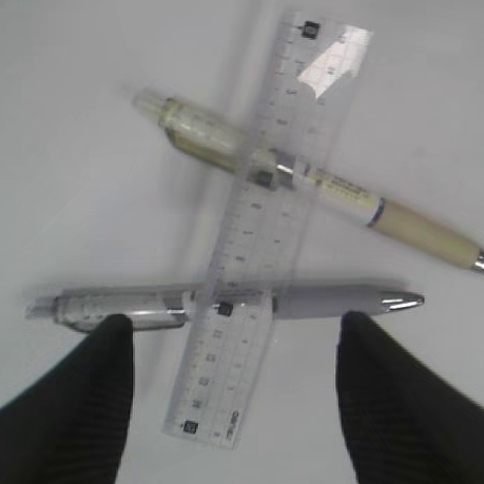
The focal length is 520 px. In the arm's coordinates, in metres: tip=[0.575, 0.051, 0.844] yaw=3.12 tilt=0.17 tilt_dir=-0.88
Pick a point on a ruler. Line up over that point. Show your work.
Ruler: at (305, 99)
Where the gripper would land: (255, 250)
Gap right in the picture ≈ 0.017 m
Gap up in the picture ≈ 0.055 m
Picture right, in the arm's axes = (cos(yaw), sin(yaw)) = (cos(3.12), sin(3.12)) = (-1.000, 0.022)
Picture up, in the arm's axes = (-sin(yaw), cos(yaw)) = (-0.022, -1.000)
Move = gap right · picture right + gap up · picture up = 0.017 · (-1.000, 0.022) + 0.055 · (-0.022, -1.000) = (-0.018, -0.055) m
Target = tip + move = (0.575, 0.051) + (-0.018, -0.055) = (0.557, -0.004) m
Length of the move = √((-0.018)² + (-0.055)²) = 0.058 m
Lined up already (within 0.02 m)? 0.058 ≥ 0.02, so no
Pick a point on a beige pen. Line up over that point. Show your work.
Beige pen: at (195, 130)
Where the gripper would land: (255, 250)
Gap right in the picture ≈ -0.022 m
Gap up in the picture ≈ 0.045 m
Picture right, in the arm's axes = (cos(yaw), sin(yaw)) = (cos(3.12), sin(3.12)) = (-1.000, 0.022)
Picture up, in the arm's axes = (-sin(yaw), cos(yaw)) = (-0.022, -1.000)
Move = gap right · picture right + gap up · picture up = -0.022 · (-1.000, 0.022) + 0.045 · (-0.022, -1.000) = (0.021, -0.045) m
Target = tip + move = (0.575, 0.051) + (0.021, -0.045) = (0.596, 0.006) m
Length of the move = √(0.021² + (-0.045)²) = 0.050 m
Lined up already (within 0.02 m)? 0.050 ≥ 0.02, so no
